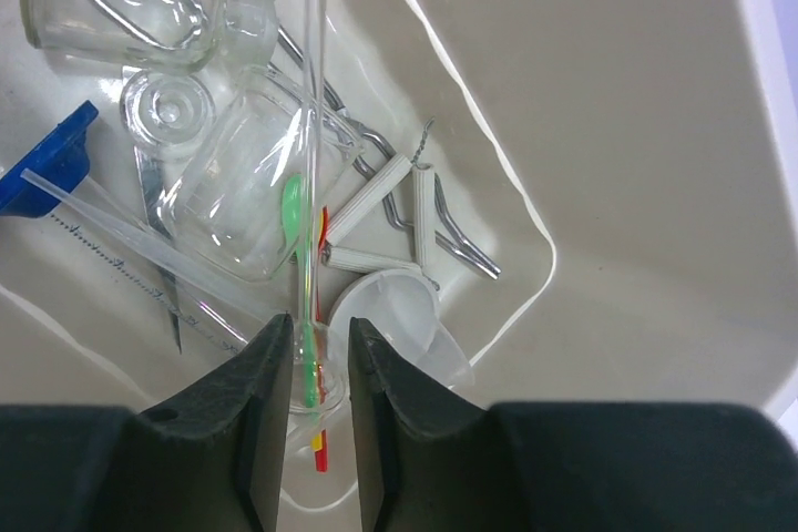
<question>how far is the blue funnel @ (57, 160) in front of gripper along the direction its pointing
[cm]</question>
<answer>About 4.2 centimeters, forward only.</answer>
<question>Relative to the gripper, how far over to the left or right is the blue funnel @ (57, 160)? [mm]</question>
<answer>Looks like 84 millimeters to the left.</answer>
